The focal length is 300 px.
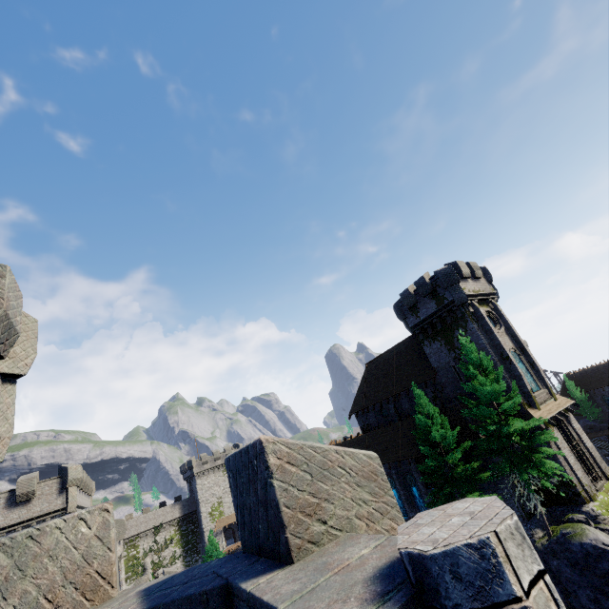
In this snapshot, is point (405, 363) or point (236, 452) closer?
point (236, 452)

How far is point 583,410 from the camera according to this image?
50906mm

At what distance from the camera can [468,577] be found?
4.39 feet

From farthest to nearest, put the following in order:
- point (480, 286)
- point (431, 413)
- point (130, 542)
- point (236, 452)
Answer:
point (130, 542)
point (480, 286)
point (431, 413)
point (236, 452)

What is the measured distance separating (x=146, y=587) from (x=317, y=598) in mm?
2962

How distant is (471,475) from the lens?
22.9 meters

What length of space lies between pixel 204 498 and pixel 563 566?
2363 inches

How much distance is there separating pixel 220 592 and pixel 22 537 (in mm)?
2623

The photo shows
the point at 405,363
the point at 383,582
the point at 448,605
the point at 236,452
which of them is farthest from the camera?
the point at 405,363

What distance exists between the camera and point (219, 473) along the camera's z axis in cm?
6384

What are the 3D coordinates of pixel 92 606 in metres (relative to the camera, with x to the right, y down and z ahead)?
(-2.37, 3.38, 3.40)

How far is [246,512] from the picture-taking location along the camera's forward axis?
10.4 feet

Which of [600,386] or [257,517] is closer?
[257,517]

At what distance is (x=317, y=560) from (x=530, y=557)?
1512 millimetres

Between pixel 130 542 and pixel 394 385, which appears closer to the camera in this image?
pixel 394 385

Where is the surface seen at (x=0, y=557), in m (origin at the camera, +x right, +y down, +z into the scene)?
(-3.31, 2.75, 3.31)

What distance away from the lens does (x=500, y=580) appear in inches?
51.4

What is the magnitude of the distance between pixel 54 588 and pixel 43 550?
41 centimetres

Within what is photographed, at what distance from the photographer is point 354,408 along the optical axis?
134 feet

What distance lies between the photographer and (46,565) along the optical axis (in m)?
3.43

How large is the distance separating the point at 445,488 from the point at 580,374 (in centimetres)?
5136

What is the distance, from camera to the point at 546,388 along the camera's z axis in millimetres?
26453

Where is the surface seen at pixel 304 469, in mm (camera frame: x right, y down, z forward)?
(4, 1523, 2809)
